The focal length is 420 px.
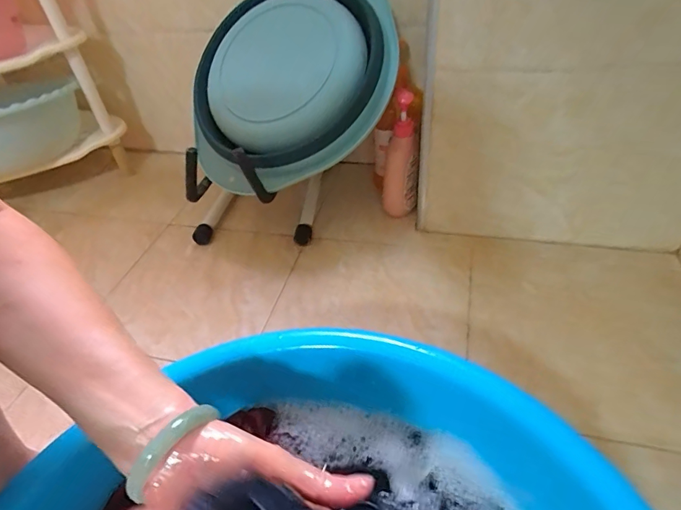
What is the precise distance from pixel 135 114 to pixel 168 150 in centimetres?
11.0

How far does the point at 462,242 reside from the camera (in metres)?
0.736

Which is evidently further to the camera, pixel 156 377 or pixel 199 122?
pixel 199 122

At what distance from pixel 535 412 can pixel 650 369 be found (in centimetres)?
31.4

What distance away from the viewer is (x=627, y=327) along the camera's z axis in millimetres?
577

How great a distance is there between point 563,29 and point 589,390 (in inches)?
19.21

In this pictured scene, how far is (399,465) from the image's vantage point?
0.392 meters

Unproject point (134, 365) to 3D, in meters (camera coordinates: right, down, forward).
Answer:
(-0.136, 0.073, 0.278)

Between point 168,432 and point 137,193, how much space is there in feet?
2.806

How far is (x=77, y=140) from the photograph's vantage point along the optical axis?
953 millimetres

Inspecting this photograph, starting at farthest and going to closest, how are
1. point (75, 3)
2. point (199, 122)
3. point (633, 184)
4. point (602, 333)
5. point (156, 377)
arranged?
point (75, 3) > point (199, 122) > point (633, 184) > point (602, 333) > point (156, 377)

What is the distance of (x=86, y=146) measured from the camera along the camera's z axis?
95.3 cm

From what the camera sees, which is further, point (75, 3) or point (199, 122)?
point (75, 3)

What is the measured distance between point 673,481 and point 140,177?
1103 mm

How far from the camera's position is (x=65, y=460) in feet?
1.123

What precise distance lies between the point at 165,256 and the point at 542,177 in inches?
26.36

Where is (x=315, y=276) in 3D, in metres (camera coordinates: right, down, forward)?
(-0.042, 0.037, 0.702)

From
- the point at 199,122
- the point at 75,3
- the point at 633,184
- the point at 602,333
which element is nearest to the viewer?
the point at 602,333

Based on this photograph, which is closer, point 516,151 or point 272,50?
point 516,151

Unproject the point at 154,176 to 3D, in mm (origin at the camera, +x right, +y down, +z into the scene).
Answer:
(-457, -192, 1031)

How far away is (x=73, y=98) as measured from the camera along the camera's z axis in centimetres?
90.4

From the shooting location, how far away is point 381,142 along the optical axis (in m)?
0.797

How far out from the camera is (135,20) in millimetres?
879
